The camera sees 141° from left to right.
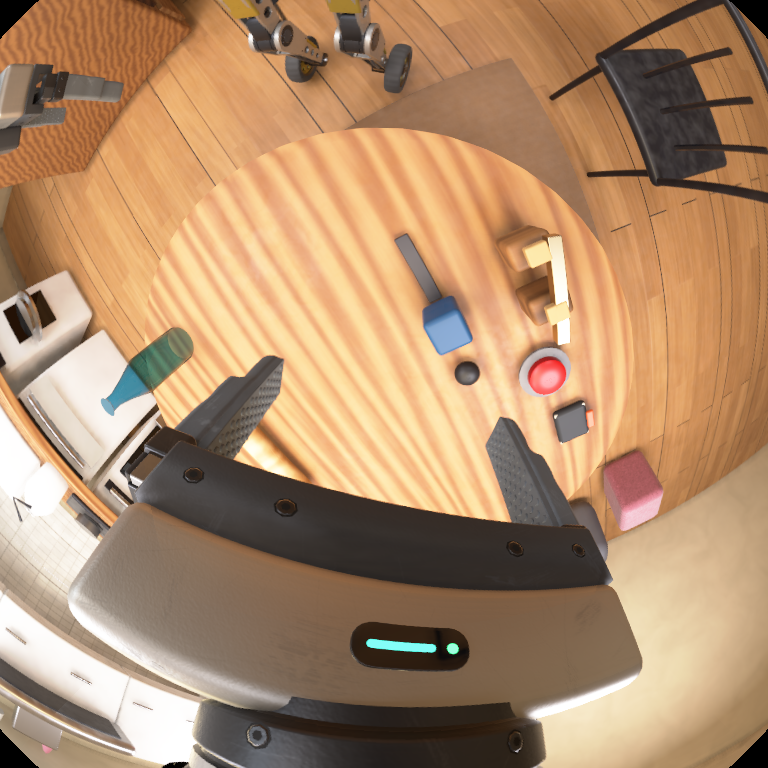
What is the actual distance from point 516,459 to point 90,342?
233.7 centimetres

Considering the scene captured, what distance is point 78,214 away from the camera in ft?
3.471

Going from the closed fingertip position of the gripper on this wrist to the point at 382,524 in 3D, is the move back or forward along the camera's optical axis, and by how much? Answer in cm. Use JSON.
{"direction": "back", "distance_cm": 9.4}

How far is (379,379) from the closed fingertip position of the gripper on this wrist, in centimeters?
44.9

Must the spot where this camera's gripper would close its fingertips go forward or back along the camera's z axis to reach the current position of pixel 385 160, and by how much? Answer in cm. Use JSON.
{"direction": "forward", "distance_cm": 23.4}

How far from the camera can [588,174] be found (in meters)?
0.873

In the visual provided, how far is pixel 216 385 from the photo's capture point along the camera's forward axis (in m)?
0.650

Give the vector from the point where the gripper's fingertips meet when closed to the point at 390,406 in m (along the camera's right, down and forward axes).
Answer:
(0.010, 0.035, 0.481)

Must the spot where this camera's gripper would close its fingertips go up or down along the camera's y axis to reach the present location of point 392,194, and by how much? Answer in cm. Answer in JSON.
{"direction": "up", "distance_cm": 30.0}

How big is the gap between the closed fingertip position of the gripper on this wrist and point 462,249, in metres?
0.394

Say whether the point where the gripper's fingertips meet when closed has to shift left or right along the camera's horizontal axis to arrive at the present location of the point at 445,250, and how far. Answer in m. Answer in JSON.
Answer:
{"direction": "right", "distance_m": 0.094}

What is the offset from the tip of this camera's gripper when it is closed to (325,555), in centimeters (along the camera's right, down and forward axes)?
(-1.4, 2.0, -10.4)

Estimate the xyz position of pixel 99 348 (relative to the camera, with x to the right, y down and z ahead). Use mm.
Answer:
(-1860, -232, 1424)

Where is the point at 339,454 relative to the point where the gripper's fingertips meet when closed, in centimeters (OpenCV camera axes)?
(-11.0, 15.8, 57.4)

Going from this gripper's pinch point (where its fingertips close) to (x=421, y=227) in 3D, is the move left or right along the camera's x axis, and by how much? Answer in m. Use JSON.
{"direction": "right", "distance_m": 0.055}

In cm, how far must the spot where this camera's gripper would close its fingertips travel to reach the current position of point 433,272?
38.6

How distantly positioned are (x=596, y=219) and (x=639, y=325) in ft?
2.000

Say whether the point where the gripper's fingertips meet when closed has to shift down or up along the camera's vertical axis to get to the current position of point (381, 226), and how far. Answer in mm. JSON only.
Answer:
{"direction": "up", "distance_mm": 257}

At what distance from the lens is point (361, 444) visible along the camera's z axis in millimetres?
700

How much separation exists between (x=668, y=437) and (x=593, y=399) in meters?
1.913
